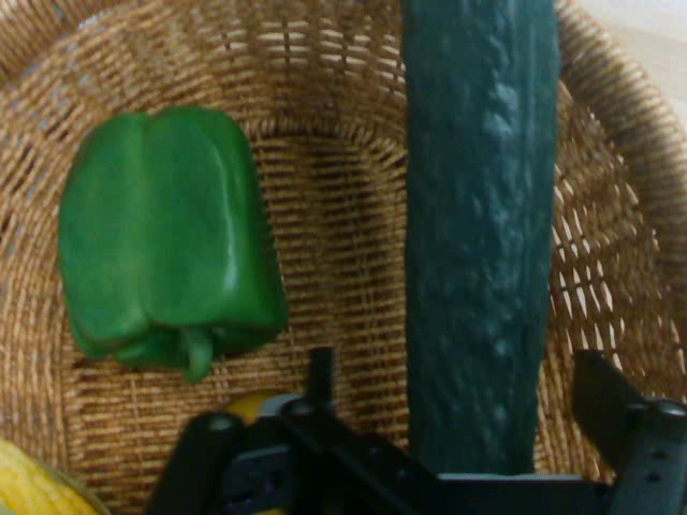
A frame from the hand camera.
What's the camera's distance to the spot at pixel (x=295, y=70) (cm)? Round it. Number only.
24
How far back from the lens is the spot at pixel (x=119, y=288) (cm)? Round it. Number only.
19
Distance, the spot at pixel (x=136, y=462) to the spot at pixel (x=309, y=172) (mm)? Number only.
127
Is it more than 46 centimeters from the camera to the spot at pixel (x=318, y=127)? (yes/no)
No.
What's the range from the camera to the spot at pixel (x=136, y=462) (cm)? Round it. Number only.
24
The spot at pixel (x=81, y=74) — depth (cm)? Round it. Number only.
22
